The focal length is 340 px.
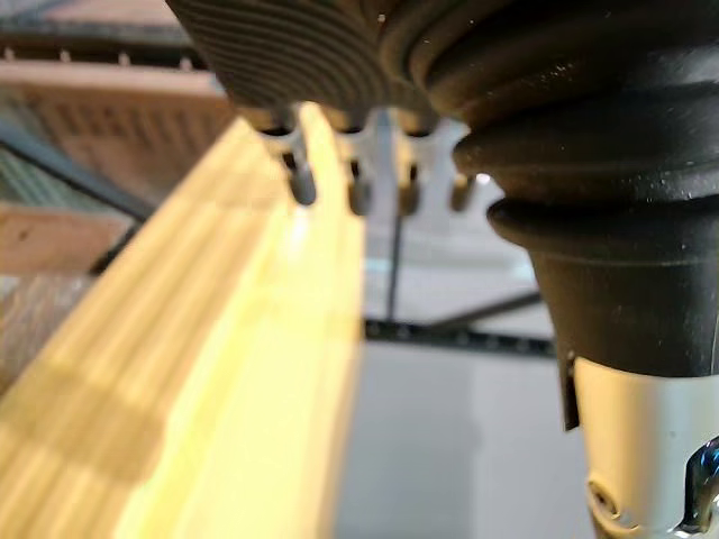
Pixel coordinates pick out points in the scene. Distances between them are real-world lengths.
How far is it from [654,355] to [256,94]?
0.111 metres

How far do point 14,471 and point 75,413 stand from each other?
1.9 cm

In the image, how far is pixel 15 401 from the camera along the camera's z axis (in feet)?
0.318

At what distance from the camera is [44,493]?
8.6 centimetres

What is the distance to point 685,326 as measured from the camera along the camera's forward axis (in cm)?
6.2

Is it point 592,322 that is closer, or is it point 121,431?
point 592,322

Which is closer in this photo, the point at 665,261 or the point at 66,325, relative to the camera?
the point at 665,261

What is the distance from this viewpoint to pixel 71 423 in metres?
0.096

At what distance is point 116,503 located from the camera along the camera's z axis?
84mm

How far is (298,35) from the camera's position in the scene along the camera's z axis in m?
0.075

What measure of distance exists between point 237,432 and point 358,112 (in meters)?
0.123

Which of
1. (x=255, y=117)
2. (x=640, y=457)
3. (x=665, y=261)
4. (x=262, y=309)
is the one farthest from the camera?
(x=262, y=309)

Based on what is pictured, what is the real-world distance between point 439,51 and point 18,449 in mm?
144

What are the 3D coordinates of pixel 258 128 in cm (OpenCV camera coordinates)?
(-3.5, -4.7, 10.5)

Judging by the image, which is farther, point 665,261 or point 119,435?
point 119,435

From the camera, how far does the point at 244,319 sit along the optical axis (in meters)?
0.127

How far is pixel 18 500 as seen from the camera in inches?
3.29

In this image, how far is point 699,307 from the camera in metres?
0.060

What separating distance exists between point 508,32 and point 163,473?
12.7 cm

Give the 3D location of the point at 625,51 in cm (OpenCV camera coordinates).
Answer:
(3.6, -3.3, 4.9)

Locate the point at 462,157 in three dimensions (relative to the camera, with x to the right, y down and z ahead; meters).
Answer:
(0.020, -0.026, 0.074)

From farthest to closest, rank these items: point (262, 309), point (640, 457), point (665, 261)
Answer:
point (262, 309) > point (640, 457) > point (665, 261)
